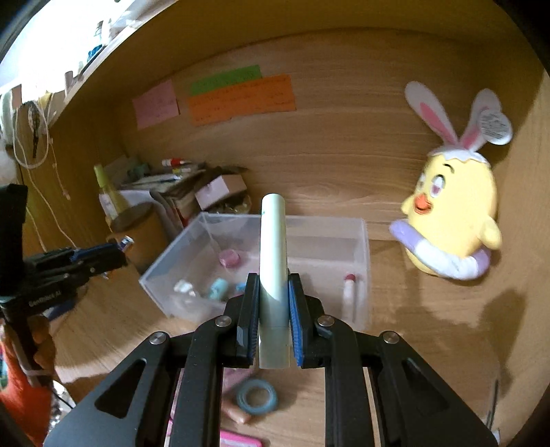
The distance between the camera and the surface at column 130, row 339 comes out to 0.233 m.
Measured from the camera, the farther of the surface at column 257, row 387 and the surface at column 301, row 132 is the surface at column 301, row 132.
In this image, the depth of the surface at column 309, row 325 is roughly 0.078 m.
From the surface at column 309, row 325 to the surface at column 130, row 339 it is 0.301 m.
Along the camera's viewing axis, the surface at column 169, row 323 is 0.258 m out.
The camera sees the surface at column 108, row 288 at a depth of 0.330 m.
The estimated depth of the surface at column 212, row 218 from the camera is 0.344 m.
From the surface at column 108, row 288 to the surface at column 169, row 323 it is 0.203 m.
